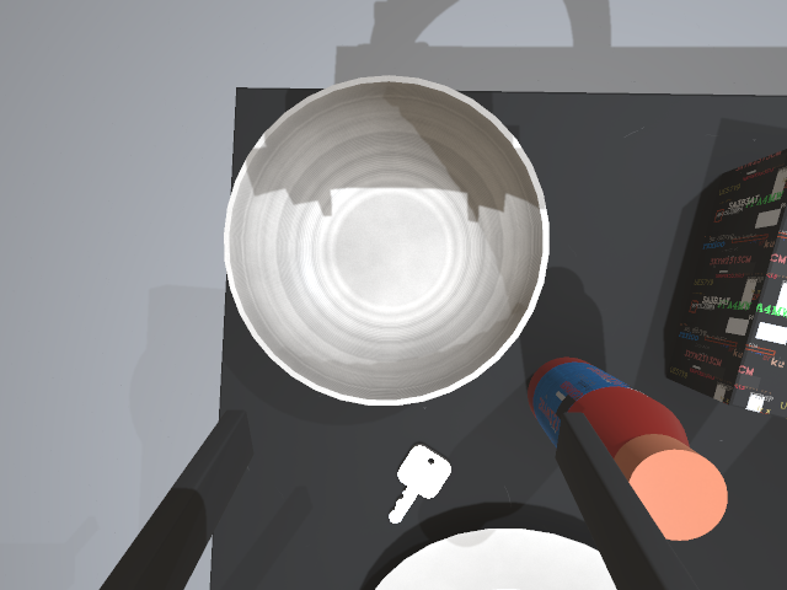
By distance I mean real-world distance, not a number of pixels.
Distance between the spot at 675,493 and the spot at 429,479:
14.8cm
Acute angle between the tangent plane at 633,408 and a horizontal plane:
65°
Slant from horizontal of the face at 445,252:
3°
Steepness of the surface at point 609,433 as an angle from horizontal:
65°
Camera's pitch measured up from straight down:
7°
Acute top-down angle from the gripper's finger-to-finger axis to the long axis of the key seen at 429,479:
58°
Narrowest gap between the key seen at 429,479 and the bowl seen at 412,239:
5.5cm
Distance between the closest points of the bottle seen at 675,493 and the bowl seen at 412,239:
3.2cm
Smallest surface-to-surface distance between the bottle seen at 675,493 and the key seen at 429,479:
6.0cm
